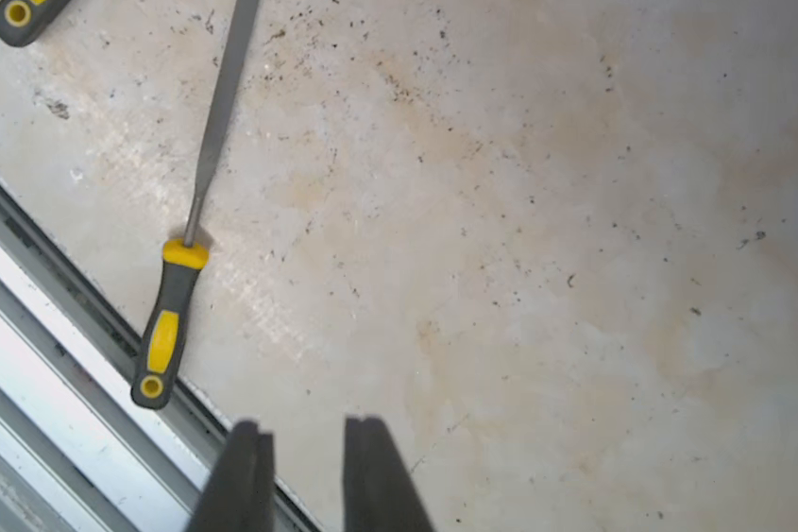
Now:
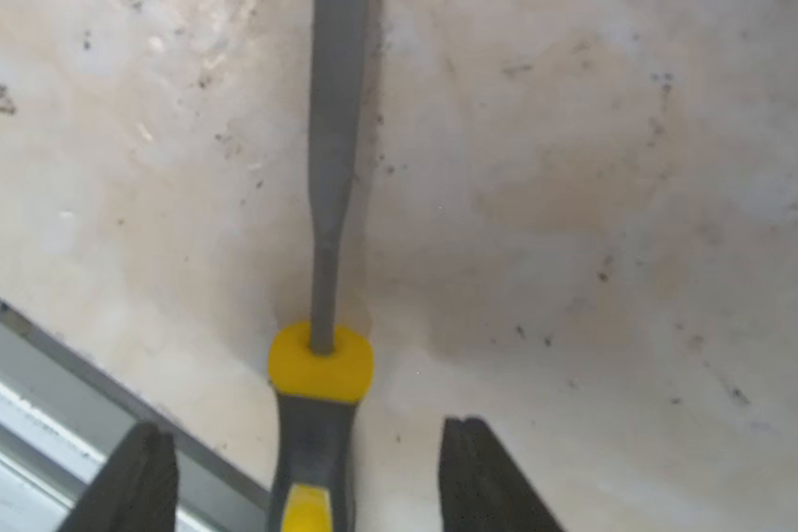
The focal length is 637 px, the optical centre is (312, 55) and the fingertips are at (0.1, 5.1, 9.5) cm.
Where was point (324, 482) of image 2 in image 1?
[177, 309]
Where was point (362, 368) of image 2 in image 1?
[204, 257]
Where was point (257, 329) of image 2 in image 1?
[156, 238]
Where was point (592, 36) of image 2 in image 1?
[311, 130]
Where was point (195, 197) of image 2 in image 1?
[141, 171]
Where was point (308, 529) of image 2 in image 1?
[165, 333]
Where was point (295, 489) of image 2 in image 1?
[162, 313]
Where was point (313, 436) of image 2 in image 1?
[177, 284]
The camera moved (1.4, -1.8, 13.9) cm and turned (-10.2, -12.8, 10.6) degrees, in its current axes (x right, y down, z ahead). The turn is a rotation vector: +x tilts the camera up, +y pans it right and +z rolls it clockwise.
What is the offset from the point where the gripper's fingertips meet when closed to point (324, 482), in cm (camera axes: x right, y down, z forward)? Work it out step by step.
Same point in image 1: (177, 309)
Lens distortion: small
Without the rotation = (177, 309) rotated by (10.2, 12.8, -10.6) degrees = (360, 189)
Parallax in y = 189 - 482 = -293 px
Pixels from centre = 189 - 55 = 134 px
Depth = (focal length × move down - pixels from centre × move ahead) / parallax = (637 × (-1.8) - 134 × 13.9) / (-293) = (-1146.6 - 1862.6) / (-293) = -3009.2 / (-293) = 10.3 cm
Right of the camera ≈ 0.2 cm
Down from the camera ≈ 6.4 cm
Offset = (right, down, depth) - fingertips = (0.2, 6.4, 10.3) - (0.1, 5.1, 9.5) = (0.1, 1.3, 0.8) cm
Between the fingers? maybe
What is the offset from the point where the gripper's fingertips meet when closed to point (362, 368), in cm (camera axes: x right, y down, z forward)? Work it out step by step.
Same point in image 1: (204, 257)
Lens distortion: small
Without the rotation = (204, 257) rotated by (10.2, 12.8, -10.6) degrees = (375, 140)
Parallax in y = 140 - 368 = -228 px
Pixels from centre = 140 - 55 = 85 px
Depth = (focal length × move down - pixels from centre × move ahead) / parallax = (637 × (-1.8) - 85 × 13.9) / (-228) = (-1146.6 - 1181.5) / (-228) = -2328.1 / (-228) = 10.2 cm
Right of the camera ≈ 0.8 cm
Down from the camera ≈ 4.7 cm
Offset = (right, down, depth) - fingertips = (0.8, 4.7, 10.2) - (0.1, 5.1, 9.5) = (0.7, -0.4, 0.7) cm
Between the fingers? maybe
